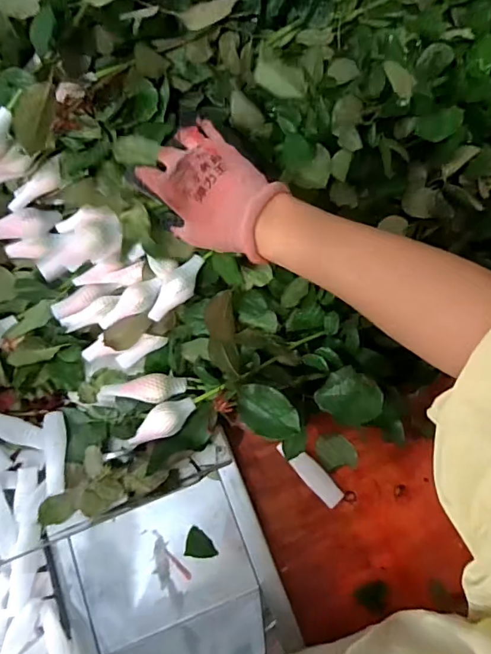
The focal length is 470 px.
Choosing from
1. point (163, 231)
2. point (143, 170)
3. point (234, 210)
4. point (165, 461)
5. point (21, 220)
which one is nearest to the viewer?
point (234, 210)

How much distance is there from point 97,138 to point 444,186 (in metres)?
0.369

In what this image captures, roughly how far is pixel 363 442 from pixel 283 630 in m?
0.213

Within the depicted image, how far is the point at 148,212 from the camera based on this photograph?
438mm

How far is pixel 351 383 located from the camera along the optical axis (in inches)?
17.20

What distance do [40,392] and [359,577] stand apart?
41.8 centimetres

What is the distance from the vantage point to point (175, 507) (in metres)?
0.511

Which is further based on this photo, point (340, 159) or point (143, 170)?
point (340, 159)

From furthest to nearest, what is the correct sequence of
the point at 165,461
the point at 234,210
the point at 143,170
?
1. the point at 165,461
2. the point at 143,170
3. the point at 234,210

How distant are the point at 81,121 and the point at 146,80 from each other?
0.266 feet

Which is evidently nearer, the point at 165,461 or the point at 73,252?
the point at 73,252

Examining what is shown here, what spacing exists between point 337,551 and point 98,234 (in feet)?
1.370

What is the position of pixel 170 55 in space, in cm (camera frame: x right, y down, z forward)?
(-8.1, -29.4, 50.4)

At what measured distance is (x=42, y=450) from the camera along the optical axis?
51.7 cm

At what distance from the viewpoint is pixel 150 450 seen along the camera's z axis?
0.514m

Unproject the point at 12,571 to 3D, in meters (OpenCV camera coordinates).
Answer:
(-0.246, 0.258, 0.492)

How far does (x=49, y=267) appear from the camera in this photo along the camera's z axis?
428mm

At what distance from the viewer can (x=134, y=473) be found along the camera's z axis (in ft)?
1.668

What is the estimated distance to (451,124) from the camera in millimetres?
483

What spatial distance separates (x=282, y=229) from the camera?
1.185ft

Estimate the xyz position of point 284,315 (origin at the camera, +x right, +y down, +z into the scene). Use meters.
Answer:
(0.046, -0.014, 0.551)

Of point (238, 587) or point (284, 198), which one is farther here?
point (238, 587)

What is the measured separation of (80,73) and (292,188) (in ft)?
0.810
